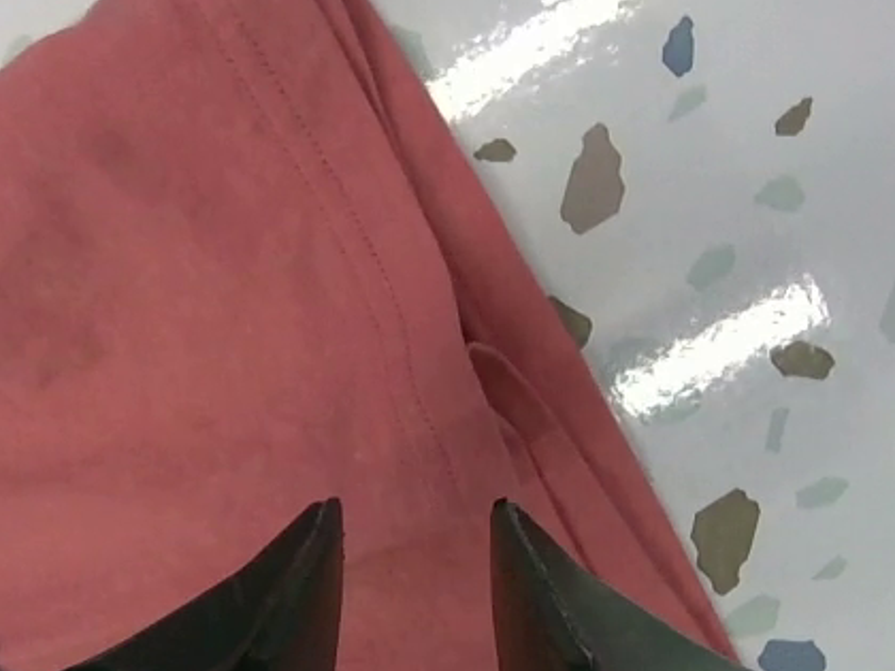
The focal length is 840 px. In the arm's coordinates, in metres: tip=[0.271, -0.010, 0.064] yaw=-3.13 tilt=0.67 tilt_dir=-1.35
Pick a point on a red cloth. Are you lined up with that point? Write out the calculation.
Red cloth: pixel (194, 282)
Spot straight below the gripper: (452, 447)
Gap right in the picture ≈ -0.062 m
Gap up in the picture ≈ 0.039 m
Picture right, in the arm's axes = (cos(yaw), sin(yaw)) = (cos(-3.13), sin(-3.13)) = (-1.000, -0.012)
Picture up, in the arm's axes = (-sin(yaw), cos(yaw)) = (0.012, -1.000)
Move = gap right × picture right + gap up × picture up = -0.062 × (-1.000, -0.012) + 0.039 × (0.012, -1.000) = (0.062, -0.038) m
Goal = tip + move = (0.271, -0.010) + (0.062, -0.038) = (0.333, -0.048) m
Distance to move = √(0.062² + (-0.038)²) = 0.073 m
Lined up (within 0.02 m)? 0.073 ≥ 0.02, so no
